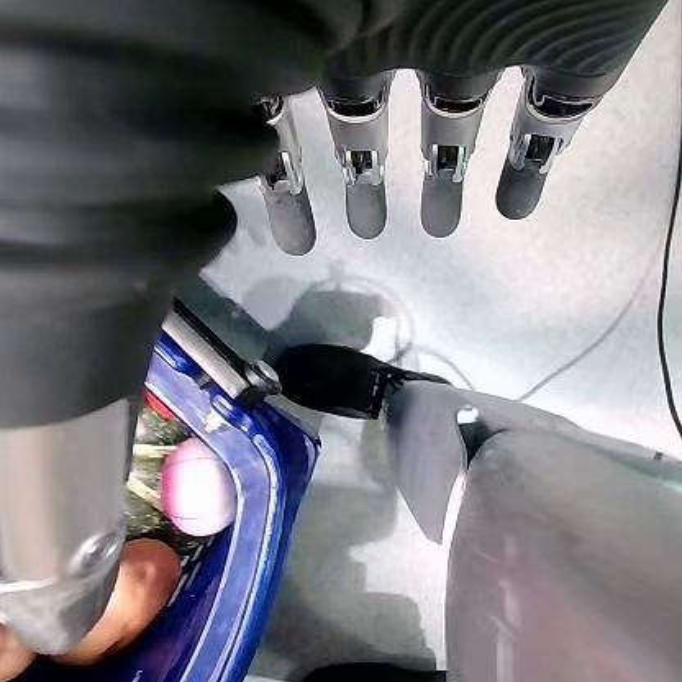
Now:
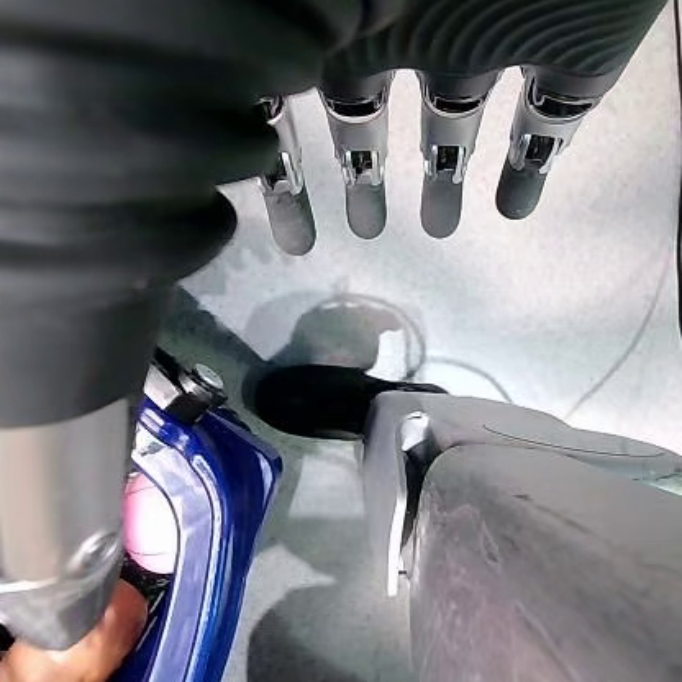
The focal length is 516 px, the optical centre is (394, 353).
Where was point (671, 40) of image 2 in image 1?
[677, 50]
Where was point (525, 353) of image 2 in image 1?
[525, 346]
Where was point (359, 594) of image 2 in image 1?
[364, 564]
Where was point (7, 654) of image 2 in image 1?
hidden
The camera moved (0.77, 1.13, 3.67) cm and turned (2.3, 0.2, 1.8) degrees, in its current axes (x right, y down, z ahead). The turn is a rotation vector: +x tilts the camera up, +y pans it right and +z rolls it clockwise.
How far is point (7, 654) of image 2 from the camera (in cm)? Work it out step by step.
Same point in image 1: hidden, so can't triangulate
Estimated depth ≈ 30.9 cm
